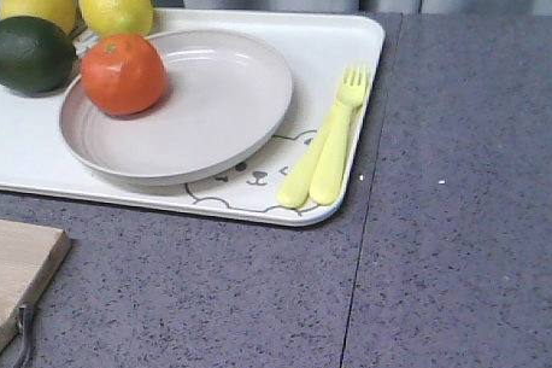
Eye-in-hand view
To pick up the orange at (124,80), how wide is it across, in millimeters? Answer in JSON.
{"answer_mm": 69}
